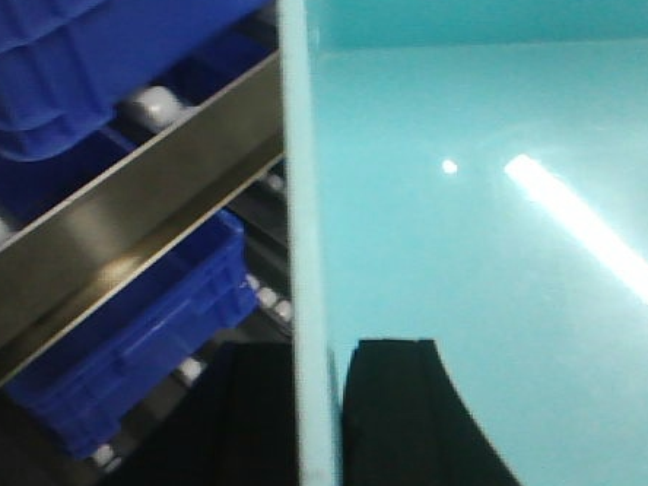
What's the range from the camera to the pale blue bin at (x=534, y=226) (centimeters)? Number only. 20.7
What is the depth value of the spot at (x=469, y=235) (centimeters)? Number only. 20.6
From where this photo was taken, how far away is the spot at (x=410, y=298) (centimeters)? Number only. 19.8
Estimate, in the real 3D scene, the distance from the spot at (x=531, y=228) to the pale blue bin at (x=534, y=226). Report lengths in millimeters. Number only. 1
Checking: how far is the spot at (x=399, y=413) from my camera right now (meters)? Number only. 0.091
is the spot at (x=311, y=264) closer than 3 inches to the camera nope
